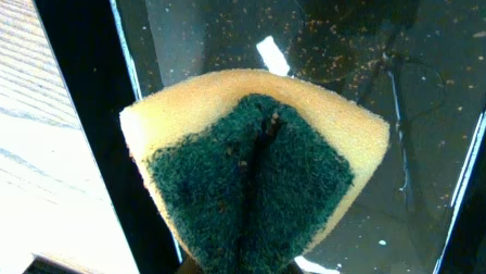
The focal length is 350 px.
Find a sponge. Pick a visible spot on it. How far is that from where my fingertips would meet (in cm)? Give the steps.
Where the fingertips would meet: pixel (234, 238), depth ~ 9.5 cm
Sponge: pixel (258, 150), depth ~ 7.2 cm
Forward = object depth - fingertip depth = 7.2 - 9.5 = -2.3 cm
Right of the fingertips ~ 0.5 cm
Down from the fingertips ~ -2.6 cm
Distance = sqrt(forward**2 + right**2 + down**2) = sqrt((-2.3)**2 + 0.5**2 + (-2.6)**2) = 3.5 cm
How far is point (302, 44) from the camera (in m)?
0.159
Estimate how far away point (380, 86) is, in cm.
15.9
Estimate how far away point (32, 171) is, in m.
0.280
